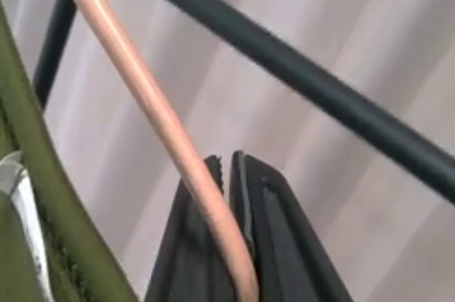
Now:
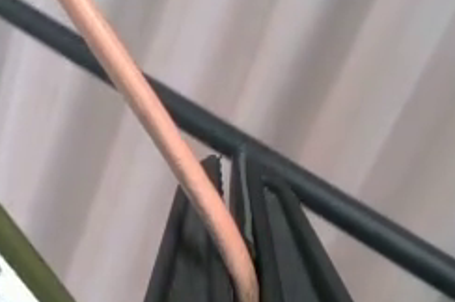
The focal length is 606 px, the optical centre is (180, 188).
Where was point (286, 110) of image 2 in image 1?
[392, 75]
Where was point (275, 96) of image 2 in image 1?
[381, 54]
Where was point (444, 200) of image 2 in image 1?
out of view
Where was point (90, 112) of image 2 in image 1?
[180, 52]
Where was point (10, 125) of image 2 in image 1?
[92, 67]
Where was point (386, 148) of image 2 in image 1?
out of view
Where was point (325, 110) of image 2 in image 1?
[437, 74]
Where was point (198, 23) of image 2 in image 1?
out of view
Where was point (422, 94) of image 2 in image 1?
out of view
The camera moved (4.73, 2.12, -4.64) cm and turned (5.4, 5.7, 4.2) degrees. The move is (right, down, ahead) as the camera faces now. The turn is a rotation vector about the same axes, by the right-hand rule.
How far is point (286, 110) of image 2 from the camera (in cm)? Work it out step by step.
Match in image 1: (392, 75)
Lens distortion: small
With the camera's turn undone = (392, 75) rotated by (-5.4, -5.7, -4.2) degrees = (318, 123)
Parallax in x = 318 - 286 = 32 px
Pixels from centre = 318 - 180 = 138 px
Depth = (focal length * move right - pixels from centre * move ahead) / parallax = (606 * 4.73 - 138 * (-4.64)) / 32 = (2866.38 - (-640.32)) / 32 = 3506.7 / 32 = 109.6 cm
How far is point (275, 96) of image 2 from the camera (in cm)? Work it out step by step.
Match in image 1: (381, 54)
Lens distortion: small
With the camera's turn undone = (381, 54) rotated by (-5.4, -5.7, -4.2) degrees = (306, 104)
Parallax in x = 306 - 275 = 31 px
Pixels from centre = 306 - 180 = 126 px
Depth = (focal length * move right - pixels from centre * move ahead) / parallax = (606 * 4.73 - 126 * (-4.64)) / 31 = (2866.38 - (-584.64)) / 31 = 3451.02 / 31 = 111.3 cm
